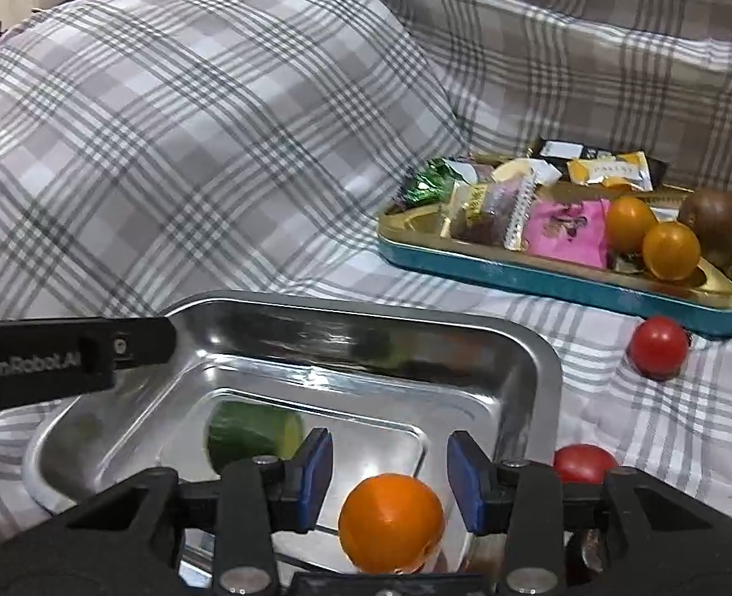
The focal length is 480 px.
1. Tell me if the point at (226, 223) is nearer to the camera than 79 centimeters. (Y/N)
Y
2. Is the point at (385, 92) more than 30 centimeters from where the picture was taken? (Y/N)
Y
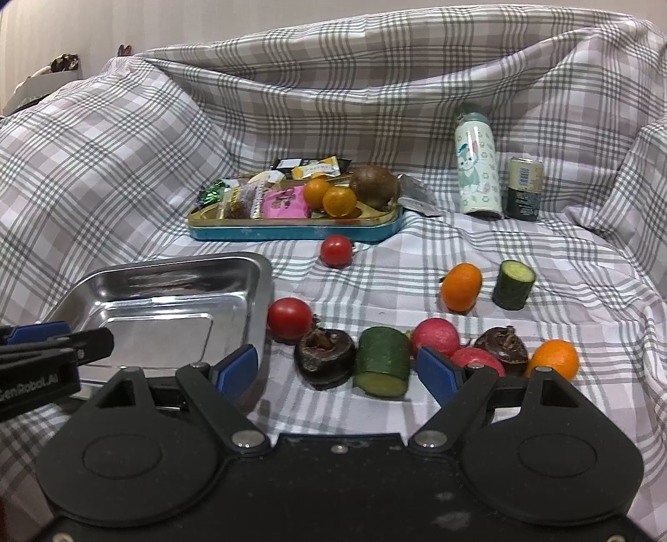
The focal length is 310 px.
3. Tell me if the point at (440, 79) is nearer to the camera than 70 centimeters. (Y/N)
Y
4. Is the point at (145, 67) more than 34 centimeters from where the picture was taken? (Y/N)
Y
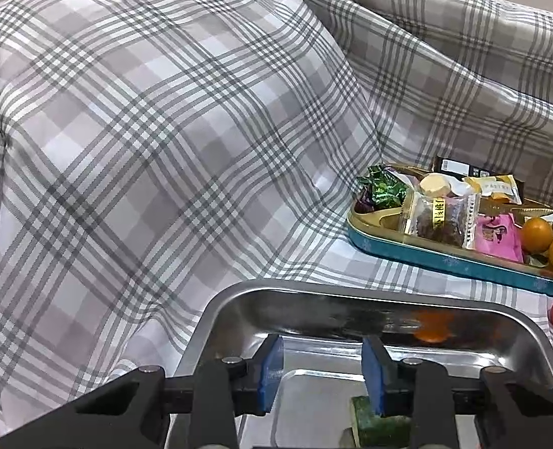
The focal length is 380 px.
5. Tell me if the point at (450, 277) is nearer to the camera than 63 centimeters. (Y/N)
Y
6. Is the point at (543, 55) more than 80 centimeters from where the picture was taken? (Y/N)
N
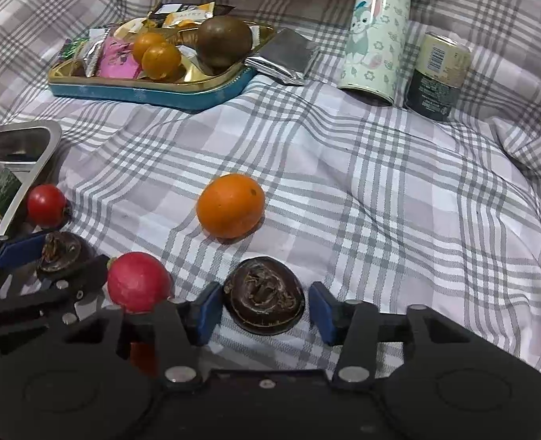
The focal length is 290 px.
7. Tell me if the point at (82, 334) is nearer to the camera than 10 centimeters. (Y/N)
Y
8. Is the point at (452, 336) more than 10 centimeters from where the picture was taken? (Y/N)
N
